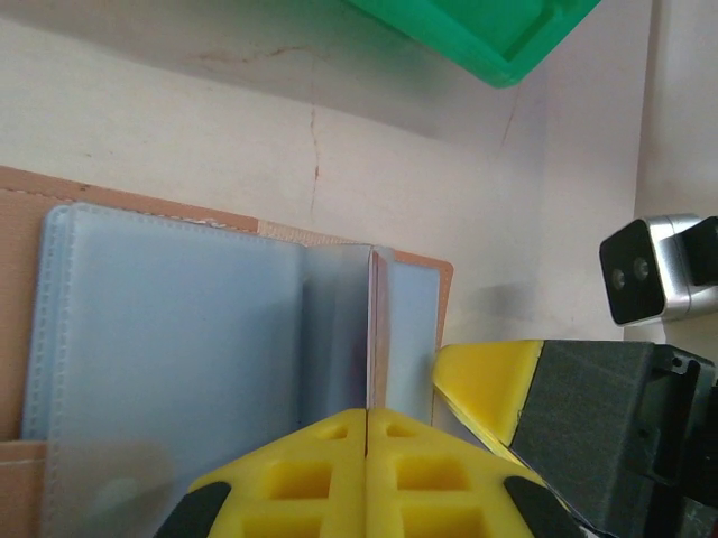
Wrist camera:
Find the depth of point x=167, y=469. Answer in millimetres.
97 millimetres.

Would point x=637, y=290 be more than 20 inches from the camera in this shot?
No.

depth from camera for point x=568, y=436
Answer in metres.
0.133 metres.

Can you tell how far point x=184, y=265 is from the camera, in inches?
3.8 inches.

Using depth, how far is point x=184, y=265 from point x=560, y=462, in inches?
4.7 inches.

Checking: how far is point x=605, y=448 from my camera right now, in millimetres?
130 millimetres.

